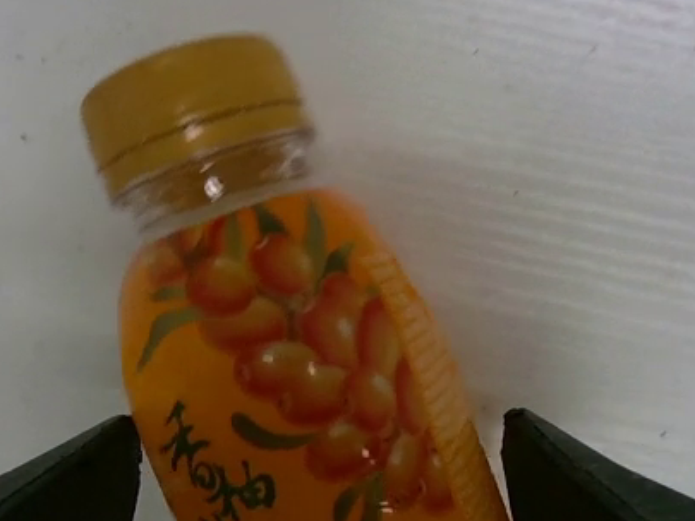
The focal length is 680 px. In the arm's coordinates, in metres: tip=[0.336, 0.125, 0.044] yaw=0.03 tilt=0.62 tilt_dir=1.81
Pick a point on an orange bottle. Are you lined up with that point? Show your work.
Orange bottle: at (313, 446)
Where the gripper would land if it went straight down: (321, 426)
Offset right in the picture ≈ 0.007 m
Offset up in the picture ≈ 0.016 m (measured in the arm's xy plane; from this camera angle, the point appears below the landing spot)
Picture right, in the arm's axes = (cos(yaw), sin(yaw)) = (cos(0.03), sin(0.03)) = (1.000, 0.030)
Picture up, in the arm's axes = (-sin(yaw), cos(yaw)) = (-0.030, 1.000)
Move = offset right × picture right + offset up × picture up = 0.007 × (1.000, 0.030) + 0.016 × (-0.030, 1.000) = (0.007, 0.016) m
New position = tip + move = (0.336, 0.125) + (0.007, 0.016) = (0.343, 0.141) m
Distance to move = √(0.007² + 0.016²) = 0.017 m
Lined up (within 0.02 m)? 0.017 < 0.02, so yes
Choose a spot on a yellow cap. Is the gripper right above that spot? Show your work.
Yellow cap: at (198, 98)
Where the gripper would land if it went straight down: (321, 426)
Offset right in the picture ≈ -0.016 m
Offset up in the picture ≈ 0.068 m
Picture right, in the arm's axes = (cos(yaw), sin(yaw)) = (cos(0.03), sin(0.03)) = (1.000, 0.030)
Picture up, in the arm's axes = (-sin(yaw), cos(yaw)) = (-0.030, 1.000)
Move = offset right × picture right + offset up × picture up = -0.016 × (1.000, 0.030) + 0.068 × (-0.030, 1.000) = (-0.018, 0.068) m
New position = tip + move = (0.336, 0.125) + (-0.018, 0.068) = (0.318, 0.193) m
Distance to move = √((-0.018)² + 0.068²) = 0.070 m
Lined up (within 0.02 m)? 0.070 ≥ 0.02, so no
